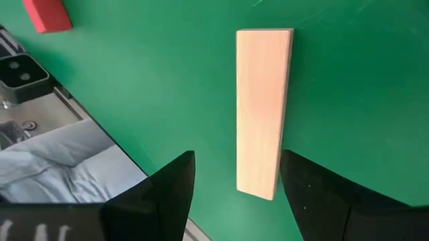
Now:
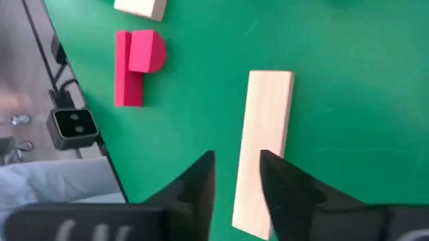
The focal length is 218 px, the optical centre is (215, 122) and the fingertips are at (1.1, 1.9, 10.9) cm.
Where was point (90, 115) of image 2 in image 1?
[33, 60]
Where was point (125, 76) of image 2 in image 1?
out of view
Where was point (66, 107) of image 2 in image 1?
[2, 56]
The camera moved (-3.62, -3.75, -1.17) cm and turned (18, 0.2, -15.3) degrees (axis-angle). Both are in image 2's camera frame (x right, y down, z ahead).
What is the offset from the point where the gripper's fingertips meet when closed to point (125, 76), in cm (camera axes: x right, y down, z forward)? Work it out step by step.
Match in image 1: out of view, so can't triangulate
Depth ≈ 21.7 cm
Right of the camera = (x - centre x) * depth / focal length = (125 - 215) * 21.7 / 218 = -9.0 cm
Down from the camera = (y - centre y) * depth / focal length = (76 - 122) * 21.7 / 218 = -4.6 cm
From the fingertips = (right, down, depth) - fingertips = (-9.0, -4.6, 21.7) - (1.1, 1.9, 10.9) = (-10.1, -6.5, 10.8) cm
Between the fingers? no
